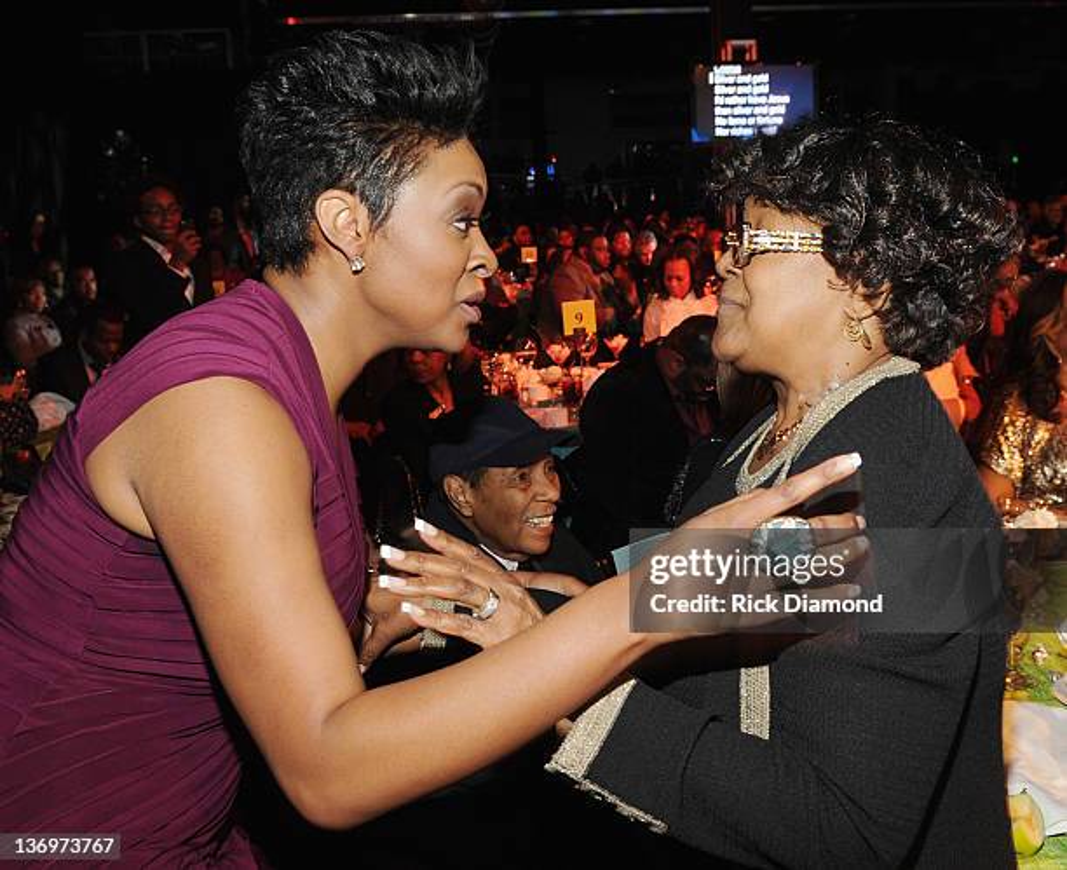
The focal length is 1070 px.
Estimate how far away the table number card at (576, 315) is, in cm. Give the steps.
Edges: (561, 317), (596, 317)
Real size ≈ 22.2 cm
Size in pixels = 596 - 561 = 35 px
Distance from the camera = focal length * real size / size in pixels = 1070 * 22.2 / 35 = 678.7 cm
